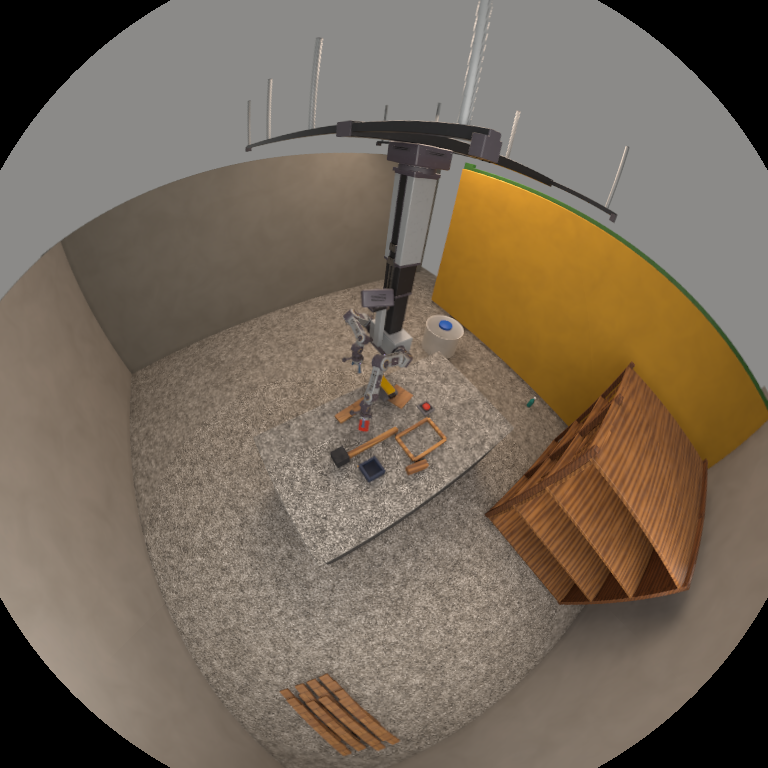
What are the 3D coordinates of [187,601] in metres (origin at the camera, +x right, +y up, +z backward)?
(-1.719, -1.903, -1.284)

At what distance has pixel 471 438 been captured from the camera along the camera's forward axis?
1810mm

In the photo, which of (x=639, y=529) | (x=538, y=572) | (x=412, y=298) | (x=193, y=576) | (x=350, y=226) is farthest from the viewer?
(x=412, y=298)

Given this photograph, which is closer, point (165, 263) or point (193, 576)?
point (193, 576)

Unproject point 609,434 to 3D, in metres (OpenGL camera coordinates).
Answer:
(1.369, -0.307, -1.178)

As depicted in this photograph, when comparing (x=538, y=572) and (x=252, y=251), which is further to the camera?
(x=252, y=251)

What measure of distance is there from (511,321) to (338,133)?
3.007 meters

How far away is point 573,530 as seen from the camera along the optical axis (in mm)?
1612

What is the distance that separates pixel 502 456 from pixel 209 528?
301.6cm

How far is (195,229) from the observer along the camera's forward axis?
214.6 centimetres

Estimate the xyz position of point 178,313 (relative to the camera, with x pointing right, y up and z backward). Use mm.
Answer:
(-2740, 940, -2701)

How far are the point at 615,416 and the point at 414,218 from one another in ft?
5.685

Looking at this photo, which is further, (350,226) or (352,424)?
(350,226)

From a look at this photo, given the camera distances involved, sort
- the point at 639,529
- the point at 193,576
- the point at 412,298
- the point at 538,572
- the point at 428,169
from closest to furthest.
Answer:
the point at 428,169
the point at 639,529
the point at 193,576
the point at 538,572
the point at 412,298

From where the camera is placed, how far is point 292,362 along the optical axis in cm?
310.8

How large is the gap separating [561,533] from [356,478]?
1.769 metres

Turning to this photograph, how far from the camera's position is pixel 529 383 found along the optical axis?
320.8 centimetres

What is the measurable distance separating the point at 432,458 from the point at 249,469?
5.648ft

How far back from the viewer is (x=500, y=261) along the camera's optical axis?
282.7 cm

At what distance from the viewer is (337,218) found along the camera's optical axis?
3.190m

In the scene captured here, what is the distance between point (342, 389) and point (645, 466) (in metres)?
2.894

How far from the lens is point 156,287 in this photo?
2259 mm

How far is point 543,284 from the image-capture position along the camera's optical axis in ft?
8.140
